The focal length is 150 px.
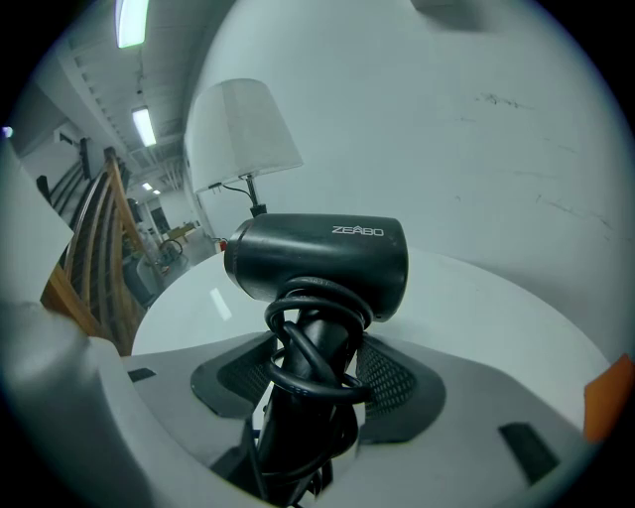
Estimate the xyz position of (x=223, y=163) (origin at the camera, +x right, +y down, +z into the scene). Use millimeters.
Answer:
(-124, -121, 158)

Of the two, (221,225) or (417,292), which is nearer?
(417,292)

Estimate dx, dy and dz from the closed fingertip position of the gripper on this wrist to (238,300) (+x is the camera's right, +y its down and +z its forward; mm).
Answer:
(-150, 34, 159)

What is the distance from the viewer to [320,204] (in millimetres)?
445

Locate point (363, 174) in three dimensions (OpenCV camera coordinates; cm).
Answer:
(10.2, -18.8, 31.3)

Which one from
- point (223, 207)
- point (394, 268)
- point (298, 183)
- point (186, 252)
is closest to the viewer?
point (394, 268)

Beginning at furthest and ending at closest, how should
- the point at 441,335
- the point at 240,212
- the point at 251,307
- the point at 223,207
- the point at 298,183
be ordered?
1. the point at 223,207
2. the point at 240,212
3. the point at 298,183
4. the point at 251,307
5. the point at 441,335

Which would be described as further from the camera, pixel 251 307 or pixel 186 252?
pixel 186 252

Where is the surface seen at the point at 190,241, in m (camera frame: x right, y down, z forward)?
(-3.510, -0.386, 3.322)

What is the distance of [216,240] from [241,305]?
1.772 metres

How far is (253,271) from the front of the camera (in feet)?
0.323

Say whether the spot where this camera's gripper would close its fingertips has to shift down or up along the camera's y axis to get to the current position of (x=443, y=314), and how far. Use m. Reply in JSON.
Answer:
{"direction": "down", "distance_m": 0.028}

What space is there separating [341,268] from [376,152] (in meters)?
0.309

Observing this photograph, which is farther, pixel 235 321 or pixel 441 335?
pixel 235 321

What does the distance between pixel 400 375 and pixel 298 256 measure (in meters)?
0.084

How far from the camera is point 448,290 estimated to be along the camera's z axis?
0.638ft

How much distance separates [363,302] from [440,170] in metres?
0.291

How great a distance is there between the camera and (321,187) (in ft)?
1.347

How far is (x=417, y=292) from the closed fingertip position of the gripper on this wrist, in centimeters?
19.3

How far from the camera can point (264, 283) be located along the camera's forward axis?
99mm

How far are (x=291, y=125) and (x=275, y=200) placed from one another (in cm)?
30.2

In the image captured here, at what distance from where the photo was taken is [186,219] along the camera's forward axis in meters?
3.645

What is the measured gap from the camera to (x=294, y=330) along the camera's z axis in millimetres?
80

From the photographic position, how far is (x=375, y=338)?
0.086 metres

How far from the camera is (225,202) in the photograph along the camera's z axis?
1.104 metres

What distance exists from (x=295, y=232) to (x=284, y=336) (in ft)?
0.230

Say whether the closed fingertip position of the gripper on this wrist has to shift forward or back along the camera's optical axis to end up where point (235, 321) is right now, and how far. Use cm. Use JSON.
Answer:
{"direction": "forward", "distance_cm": 11.6}
